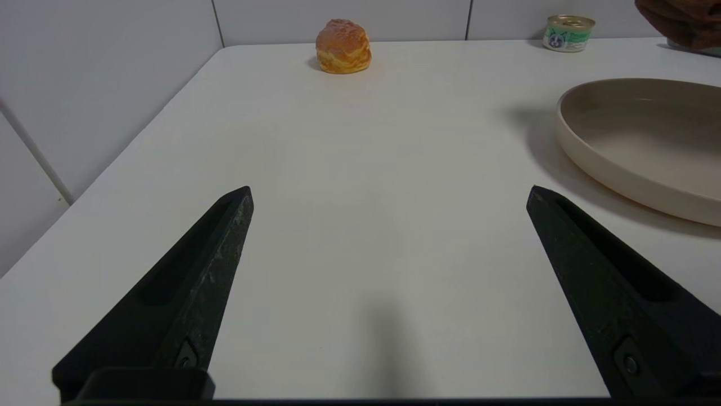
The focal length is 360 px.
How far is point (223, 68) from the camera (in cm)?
55.2
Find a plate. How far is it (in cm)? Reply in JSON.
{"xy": [637, 147], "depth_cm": 35.1}
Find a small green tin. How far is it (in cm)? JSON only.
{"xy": [569, 32], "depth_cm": 55.3}
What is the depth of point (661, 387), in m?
0.07
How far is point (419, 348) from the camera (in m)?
0.21
